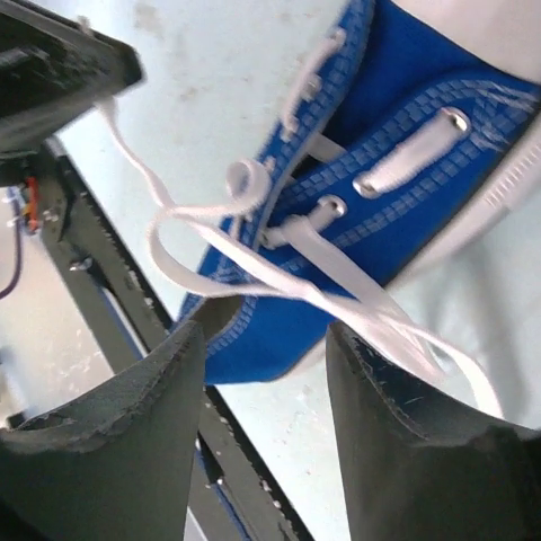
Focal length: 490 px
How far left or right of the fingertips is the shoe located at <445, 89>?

right by 55 millimeters

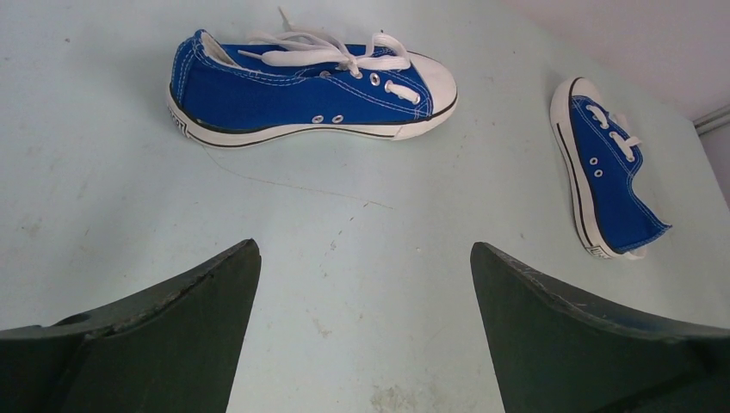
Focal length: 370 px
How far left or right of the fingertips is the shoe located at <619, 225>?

right by 272 millimeters

